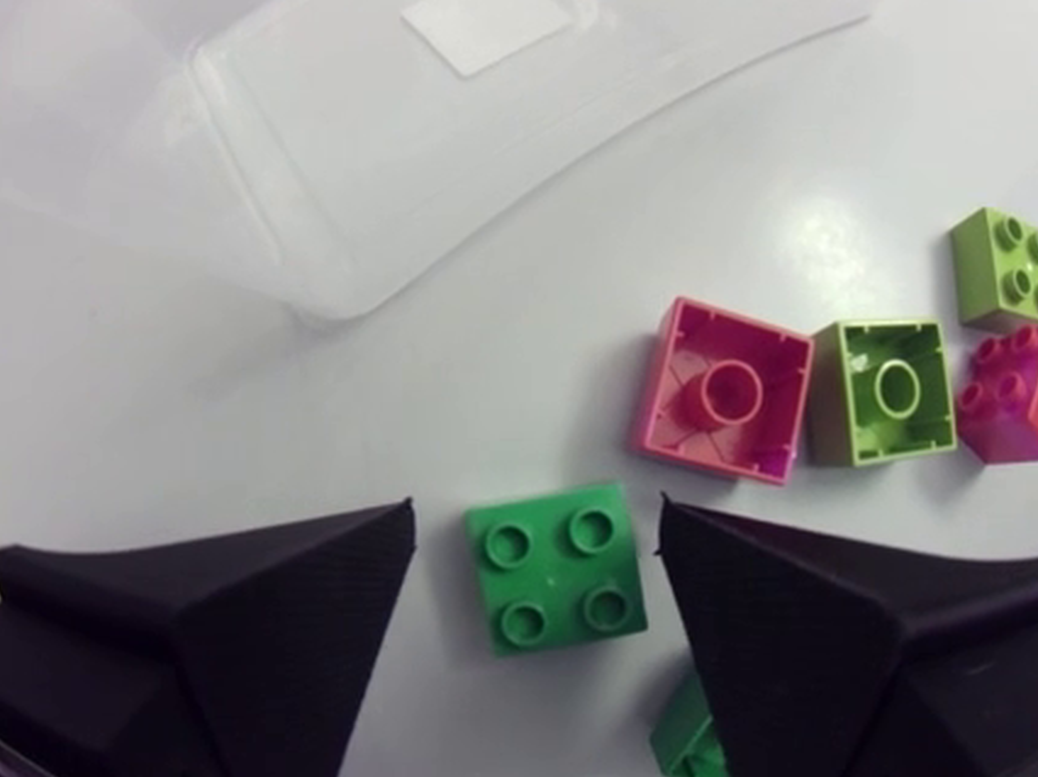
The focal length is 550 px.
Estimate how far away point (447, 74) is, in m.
0.143
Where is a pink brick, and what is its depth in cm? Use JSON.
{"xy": [724, 390], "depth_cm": 11.1}
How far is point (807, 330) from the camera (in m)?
0.129
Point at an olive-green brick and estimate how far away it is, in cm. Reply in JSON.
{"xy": [885, 393], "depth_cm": 11.1}
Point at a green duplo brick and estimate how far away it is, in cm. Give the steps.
Location: (559, 566)
Edges: (479, 586), (637, 554)
Apparent size = √((637 - 479)² + (586 - 554)²) = 161 px
Physical size ≈ 3.2 cm
Distance from the camera = focal length × physical size / apparent size = 550 × 3.2 / 161 = 10.9 cm
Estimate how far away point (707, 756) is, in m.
0.093
